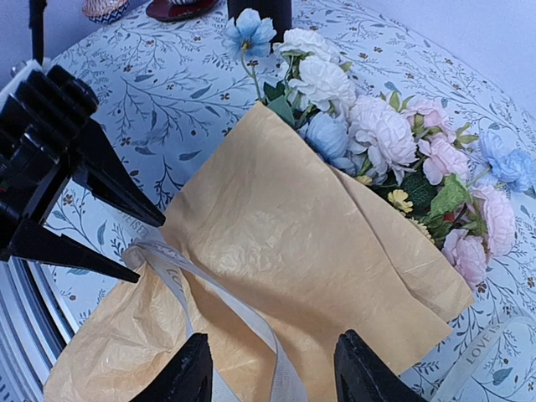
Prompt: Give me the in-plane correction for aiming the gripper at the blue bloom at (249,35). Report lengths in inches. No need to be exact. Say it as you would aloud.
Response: left by one inch, then up by five inches

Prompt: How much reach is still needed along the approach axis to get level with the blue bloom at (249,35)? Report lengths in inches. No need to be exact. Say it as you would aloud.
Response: eleven inches

